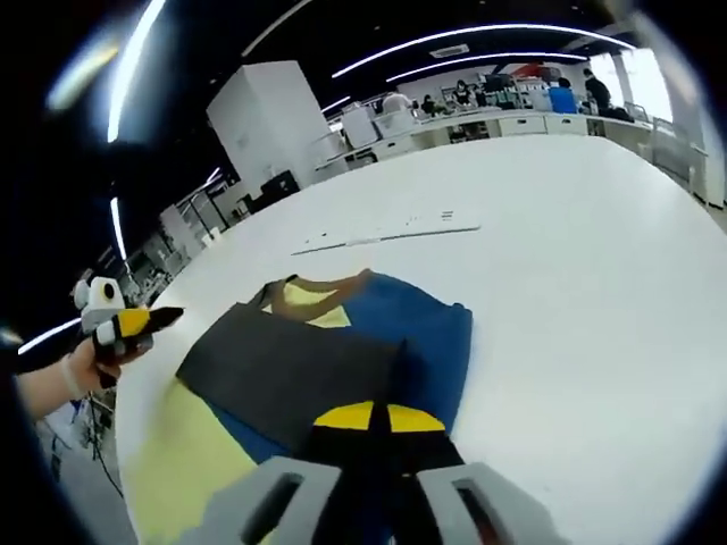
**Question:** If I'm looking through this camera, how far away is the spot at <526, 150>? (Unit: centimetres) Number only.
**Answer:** 40.7

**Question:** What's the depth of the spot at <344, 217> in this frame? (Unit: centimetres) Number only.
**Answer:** 42.1

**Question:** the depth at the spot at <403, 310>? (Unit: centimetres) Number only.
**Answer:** 17.7

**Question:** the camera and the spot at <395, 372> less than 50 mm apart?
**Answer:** no

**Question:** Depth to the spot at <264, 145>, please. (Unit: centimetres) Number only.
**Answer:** 220.7

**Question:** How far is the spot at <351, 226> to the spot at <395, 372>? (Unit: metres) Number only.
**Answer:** 0.286

